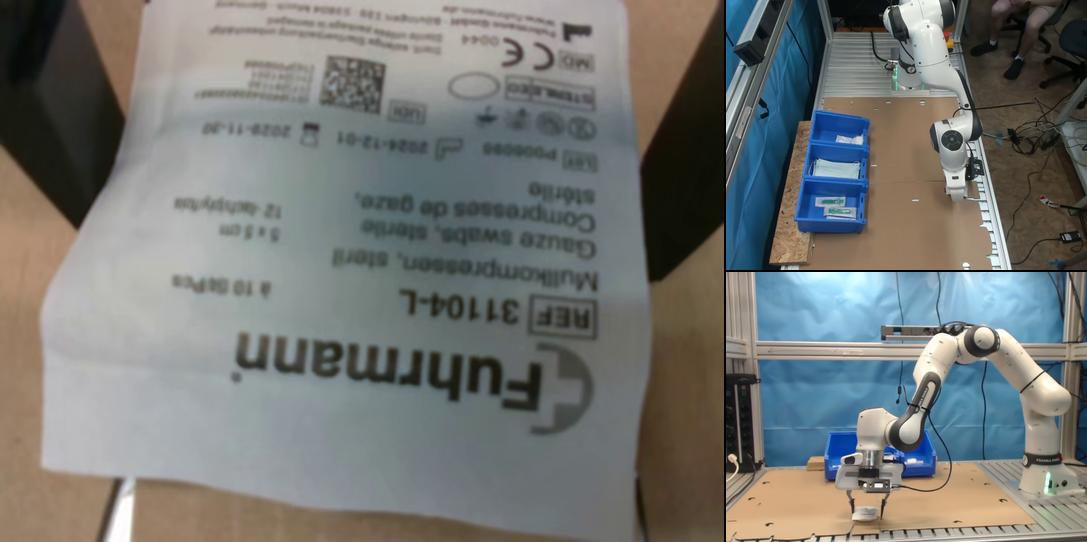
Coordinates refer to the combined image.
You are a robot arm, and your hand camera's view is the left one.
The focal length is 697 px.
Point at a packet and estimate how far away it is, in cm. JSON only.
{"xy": [352, 260], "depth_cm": 8.1}
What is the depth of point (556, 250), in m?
0.081
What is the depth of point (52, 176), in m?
0.094
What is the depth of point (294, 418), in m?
0.078
